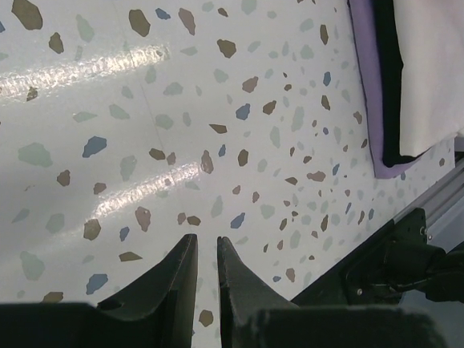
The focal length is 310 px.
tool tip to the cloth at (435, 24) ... 338mm
